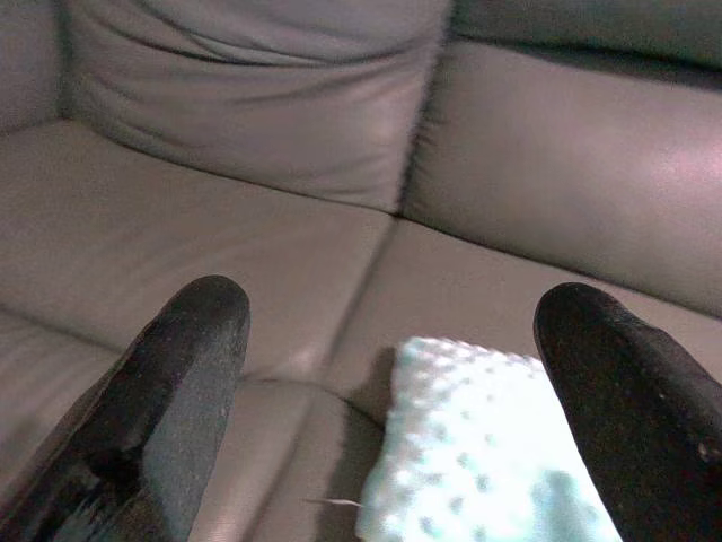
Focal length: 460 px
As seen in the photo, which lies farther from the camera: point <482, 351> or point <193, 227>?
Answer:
Point <193, 227>
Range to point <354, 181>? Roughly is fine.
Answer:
Roughly 63 cm
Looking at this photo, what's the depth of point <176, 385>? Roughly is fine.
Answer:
Roughly 6 cm
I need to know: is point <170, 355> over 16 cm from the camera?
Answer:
No
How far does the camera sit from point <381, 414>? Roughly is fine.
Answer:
Roughly 43 cm
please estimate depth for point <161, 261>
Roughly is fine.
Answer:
Roughly 51 cm
